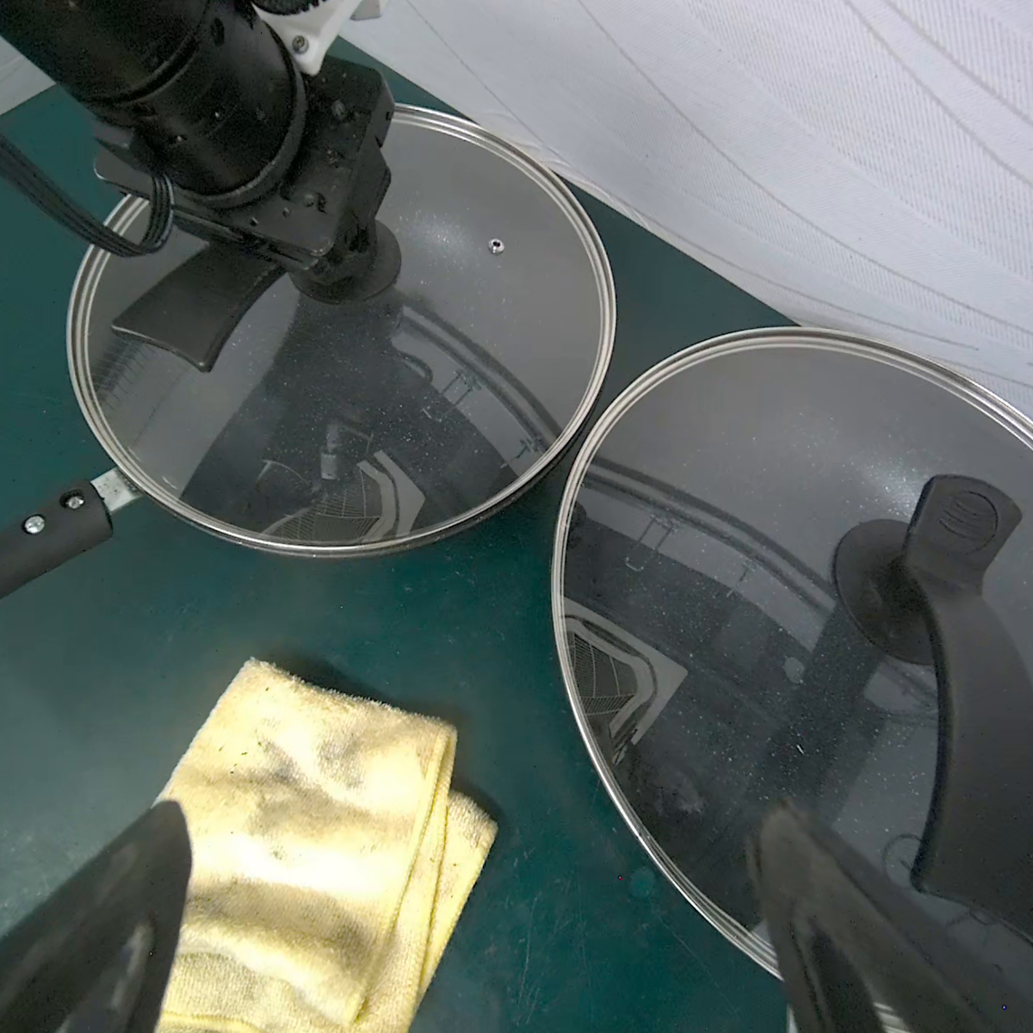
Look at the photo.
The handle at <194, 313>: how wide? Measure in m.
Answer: ~0.050 m
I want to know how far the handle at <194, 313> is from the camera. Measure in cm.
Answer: ~23.3 cm
